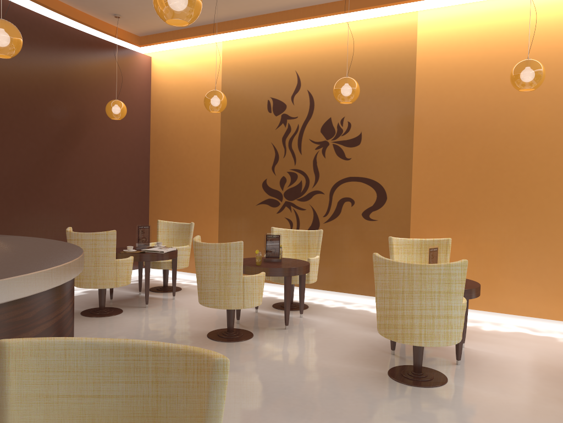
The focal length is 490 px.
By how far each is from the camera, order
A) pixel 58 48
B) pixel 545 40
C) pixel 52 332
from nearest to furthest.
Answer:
pixel 52 332, pixel 545 40, pixel 58 48

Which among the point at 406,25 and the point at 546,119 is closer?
the point at 546,119

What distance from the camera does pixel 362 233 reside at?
6730 mm

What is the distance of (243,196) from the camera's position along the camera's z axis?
766 cm

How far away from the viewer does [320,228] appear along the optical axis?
23.1 ft

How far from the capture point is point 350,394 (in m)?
3.63

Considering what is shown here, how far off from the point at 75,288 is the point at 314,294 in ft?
11.6

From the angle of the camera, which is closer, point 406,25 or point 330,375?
point 330,375

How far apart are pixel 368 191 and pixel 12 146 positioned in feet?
15.3

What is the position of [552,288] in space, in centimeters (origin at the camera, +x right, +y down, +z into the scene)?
(313, 89, 563)

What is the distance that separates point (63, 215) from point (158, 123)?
7.75ft

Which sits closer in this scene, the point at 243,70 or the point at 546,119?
the point at 546,119

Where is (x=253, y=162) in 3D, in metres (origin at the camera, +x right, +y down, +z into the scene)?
(-0.43, -0.76, 7.56)

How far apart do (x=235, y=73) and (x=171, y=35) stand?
118 centimetres

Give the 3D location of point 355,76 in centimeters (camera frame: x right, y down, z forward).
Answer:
(103, -185, 672)

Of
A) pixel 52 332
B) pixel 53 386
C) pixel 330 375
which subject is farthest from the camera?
pixel 330 375

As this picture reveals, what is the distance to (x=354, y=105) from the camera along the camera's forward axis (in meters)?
6.74

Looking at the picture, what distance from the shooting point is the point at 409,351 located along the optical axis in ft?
15.4

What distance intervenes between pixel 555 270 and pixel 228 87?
5.23 m

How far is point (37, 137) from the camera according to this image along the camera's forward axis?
6.59m

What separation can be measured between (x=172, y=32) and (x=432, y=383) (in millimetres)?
6402

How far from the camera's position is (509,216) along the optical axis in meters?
5.83

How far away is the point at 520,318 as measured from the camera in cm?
589
